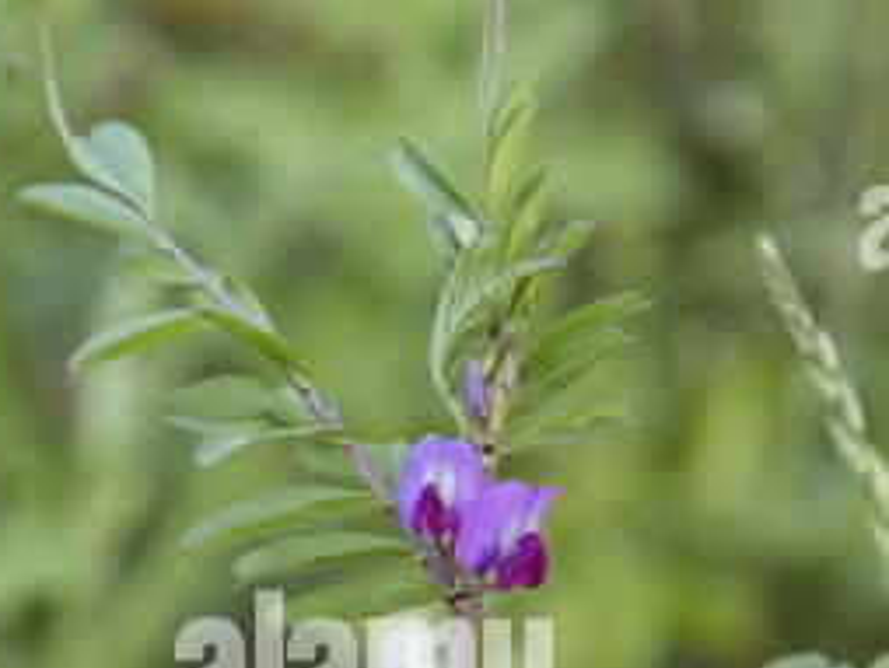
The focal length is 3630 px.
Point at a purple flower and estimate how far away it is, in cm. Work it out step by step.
Location: (439, 487)
Edge pixels: (418, 533), (456, 442)
Span in the image = √((456 - 418)² + (533 - 442)²) = 99 px
True span ≈ 1.1 cm
Depth = focal length × true span / span in the image = 3630 × 1.1 / 99 = 40.3 cm
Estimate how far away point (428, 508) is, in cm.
39.2
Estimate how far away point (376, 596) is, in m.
0.405
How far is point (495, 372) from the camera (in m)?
0.396
